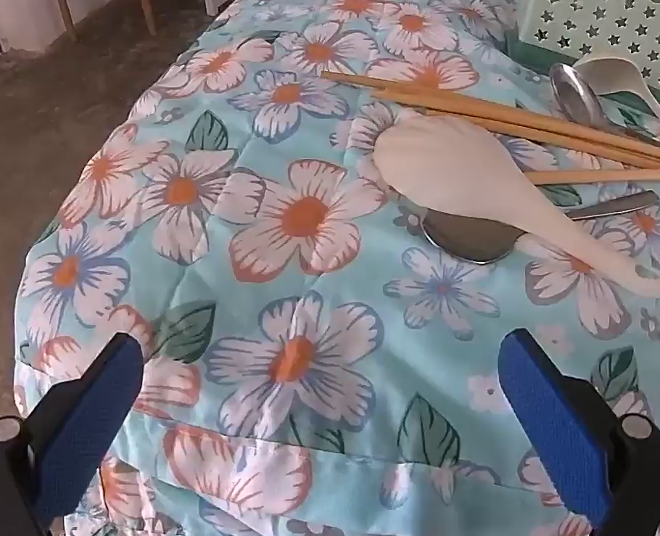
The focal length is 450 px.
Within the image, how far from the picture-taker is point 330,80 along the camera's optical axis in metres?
0.249

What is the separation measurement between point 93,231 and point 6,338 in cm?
68.8

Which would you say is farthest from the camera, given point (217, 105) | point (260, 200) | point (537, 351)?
point (217, 105)

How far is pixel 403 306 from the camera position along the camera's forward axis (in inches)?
6.94

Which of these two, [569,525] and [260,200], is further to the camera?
[260,200]

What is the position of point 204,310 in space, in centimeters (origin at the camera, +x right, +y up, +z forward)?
(-5.0, -1.8, 17.2)

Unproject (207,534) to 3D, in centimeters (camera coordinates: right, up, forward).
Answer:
(-4.7, -10.8, 15.1)

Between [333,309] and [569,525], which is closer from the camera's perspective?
[569,525]

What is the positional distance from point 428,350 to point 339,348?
0.034 meters

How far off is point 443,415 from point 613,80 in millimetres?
272

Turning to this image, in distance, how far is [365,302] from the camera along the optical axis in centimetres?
17.8

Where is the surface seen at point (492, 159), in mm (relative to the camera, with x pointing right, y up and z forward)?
(84, 54, 213)

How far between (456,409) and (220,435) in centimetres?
8.3

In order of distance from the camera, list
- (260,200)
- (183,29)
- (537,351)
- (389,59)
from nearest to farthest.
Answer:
(537,351)
(260,200)
(389,59)
(183,29)

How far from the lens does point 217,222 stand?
0.191m

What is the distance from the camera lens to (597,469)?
0.206 ft

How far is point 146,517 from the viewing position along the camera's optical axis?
0.496 feet

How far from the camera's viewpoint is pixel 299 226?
0.196m

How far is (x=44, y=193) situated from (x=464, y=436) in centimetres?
100.7

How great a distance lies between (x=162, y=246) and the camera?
18.4 cm

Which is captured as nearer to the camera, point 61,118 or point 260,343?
point 260,343

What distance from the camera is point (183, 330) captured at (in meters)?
0.167

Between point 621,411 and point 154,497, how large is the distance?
0.188 m
